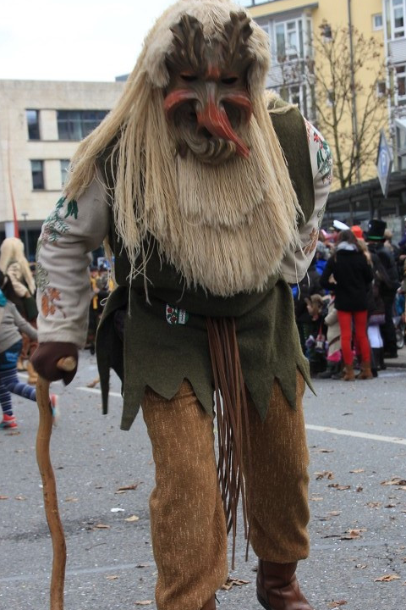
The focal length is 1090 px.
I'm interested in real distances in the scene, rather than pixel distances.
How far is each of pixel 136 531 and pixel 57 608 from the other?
7.23 feet

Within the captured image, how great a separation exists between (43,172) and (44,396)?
7254 cm

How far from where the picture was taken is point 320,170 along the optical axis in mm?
3650

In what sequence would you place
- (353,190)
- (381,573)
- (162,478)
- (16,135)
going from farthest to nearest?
(16,135) → (353,190) → (381,573) → (162,478)

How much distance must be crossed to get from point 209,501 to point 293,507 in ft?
1.48

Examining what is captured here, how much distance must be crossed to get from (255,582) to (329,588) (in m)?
0.37

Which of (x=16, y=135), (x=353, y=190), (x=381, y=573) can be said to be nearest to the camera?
(x=381, y=573)

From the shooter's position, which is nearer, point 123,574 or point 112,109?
point 112,109

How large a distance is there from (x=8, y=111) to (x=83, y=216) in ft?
241

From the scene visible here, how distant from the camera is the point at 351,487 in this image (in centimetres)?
644

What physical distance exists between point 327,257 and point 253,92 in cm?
1155

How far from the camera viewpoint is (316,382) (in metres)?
13.3

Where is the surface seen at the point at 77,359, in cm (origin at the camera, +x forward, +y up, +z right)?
(362, -18, -42)

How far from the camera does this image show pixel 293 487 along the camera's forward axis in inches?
142

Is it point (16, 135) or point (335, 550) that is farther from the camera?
point (16, 135)

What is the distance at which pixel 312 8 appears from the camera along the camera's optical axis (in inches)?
2340

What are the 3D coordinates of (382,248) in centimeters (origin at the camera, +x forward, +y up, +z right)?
(1425, 73, 235)

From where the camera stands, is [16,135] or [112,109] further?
[16,135]

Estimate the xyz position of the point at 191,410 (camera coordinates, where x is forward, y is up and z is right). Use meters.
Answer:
(3.32, -0.32, -0.03)

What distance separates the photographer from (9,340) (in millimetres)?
10731

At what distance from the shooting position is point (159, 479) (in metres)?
3.29

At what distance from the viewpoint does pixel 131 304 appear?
3424mm

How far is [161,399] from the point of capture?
3.33 meters
